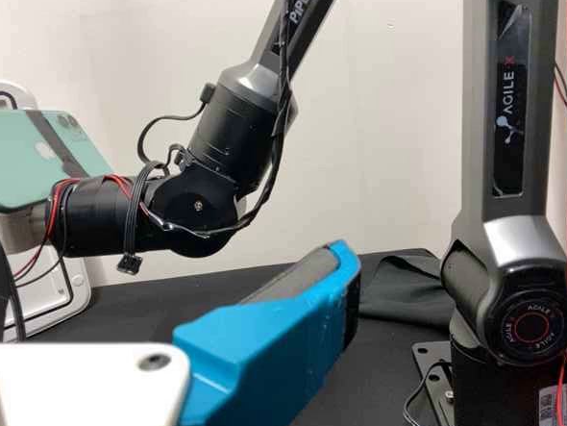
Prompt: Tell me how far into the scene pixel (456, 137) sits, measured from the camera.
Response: Approx. 728 millimetres.

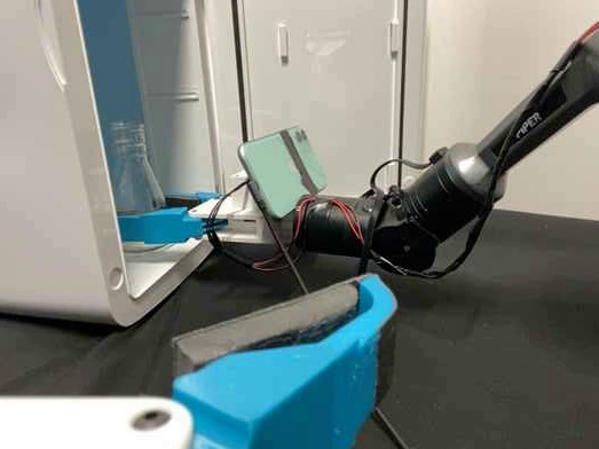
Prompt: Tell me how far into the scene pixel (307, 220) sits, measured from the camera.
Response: Approx. 464 millimetres.

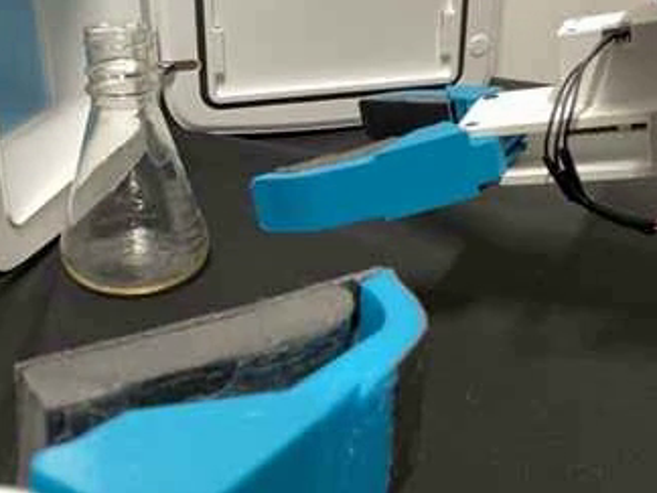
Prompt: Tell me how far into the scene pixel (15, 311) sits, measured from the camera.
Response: Approx. 441 millimetres.

